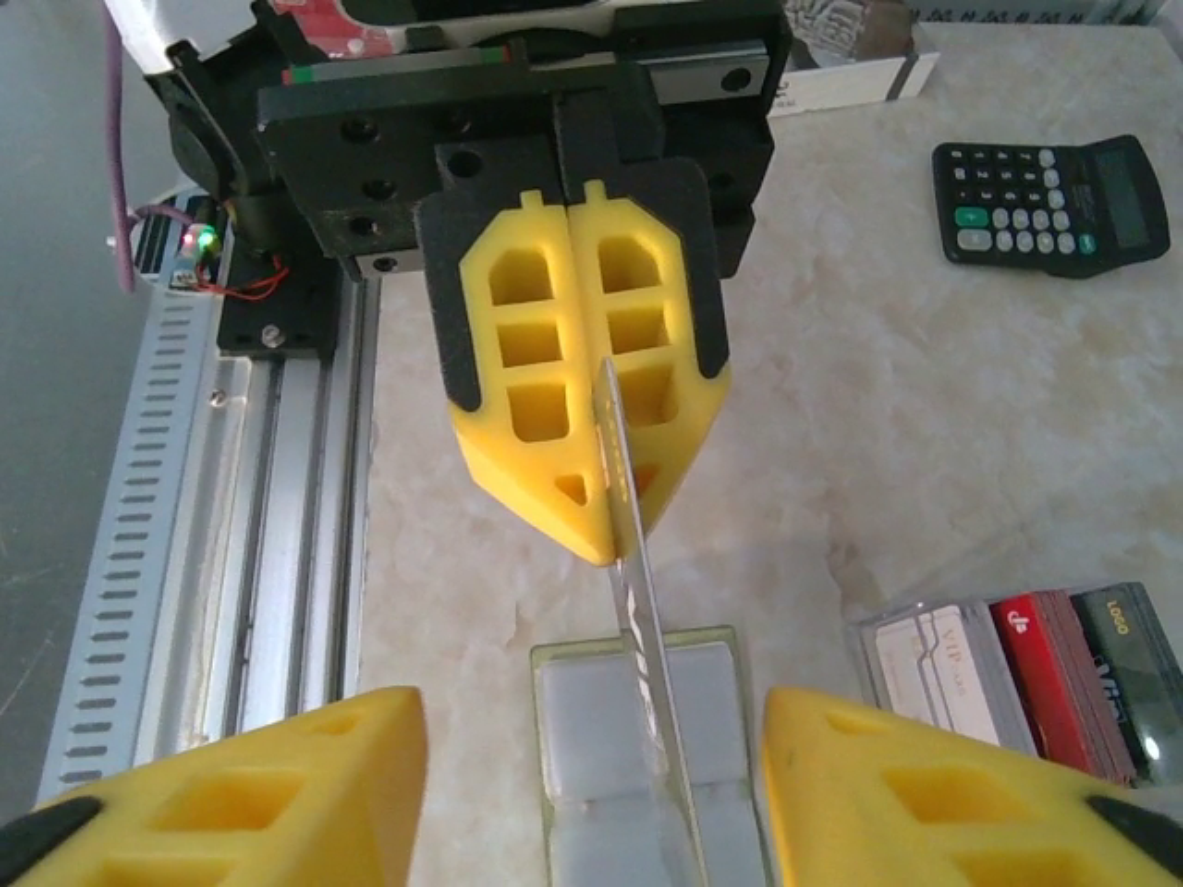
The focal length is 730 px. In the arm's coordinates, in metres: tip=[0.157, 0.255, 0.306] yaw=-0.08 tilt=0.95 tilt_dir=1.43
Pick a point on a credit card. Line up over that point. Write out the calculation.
Credit card: pixel (638, 546)
Going straight down, the gripper lands at: (546, 810)
Gap right in the image ≈ 0.007 m
Gap up in the image ≈ 0.027 m
Image right, in the arm's axes = (cos(yaw), sin(yaw)) = (cos(-0.08), sin(-0.08)) = (0.997, -0.080)
Image up, in the arm's axes = (-sin(yaw), cos(yaw)) = (0.080, 0.997)
Move = gap right × image right + gap up × image up = 0.007 × (0.997, -0.080) + 0.027 × (0.080, 0.997) = (0.009, 0.026) m
New position = tip + move = (0.157, 0.255) + (0.009, 0.026) = (0.166, 0.281) m
Distance to move = √(0.009² + 0.026²) = 0.028 m
Lined up before the move (within 0.02 m)? 0.028 ≥ 0.02, so no
